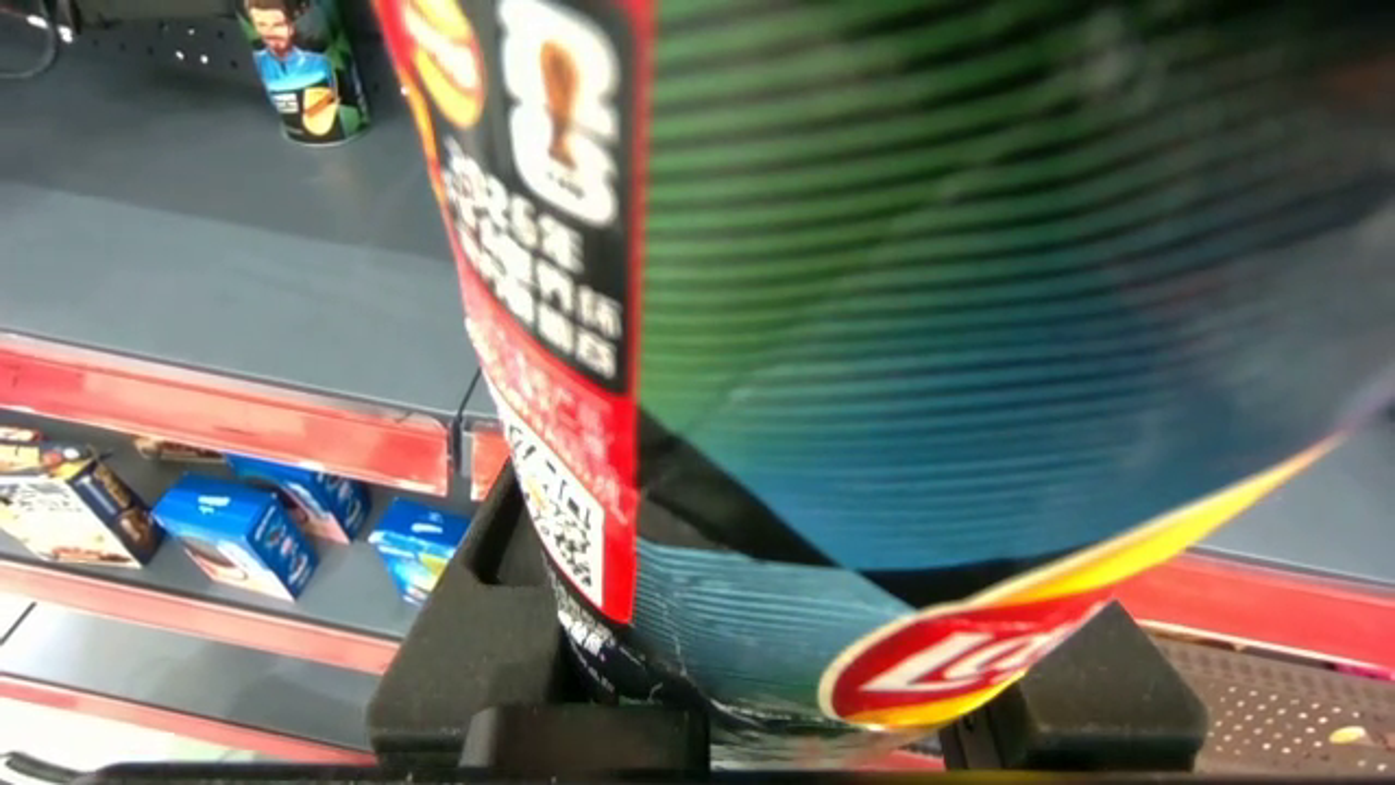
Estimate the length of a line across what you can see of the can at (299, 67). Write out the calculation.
Actual size ≈ 6.4 cm
Edge pixels: (261, 80), (351, 52)
Size in the image = √((351 - 261)² + (80 - 52)²) = 94 px
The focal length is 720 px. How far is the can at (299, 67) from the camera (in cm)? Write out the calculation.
Distance from the camera = focal length · actual size / size in the image = 720 · 6.4 / 94 = 49.0 cm
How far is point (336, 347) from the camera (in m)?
0.408
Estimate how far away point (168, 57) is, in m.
0.587
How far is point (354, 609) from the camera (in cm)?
69.0
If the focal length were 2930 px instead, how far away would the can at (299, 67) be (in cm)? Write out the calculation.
Distance from the camera = focal length · actual size / size in the image = 2930 · 6.4 / 94 = 199.5 cm
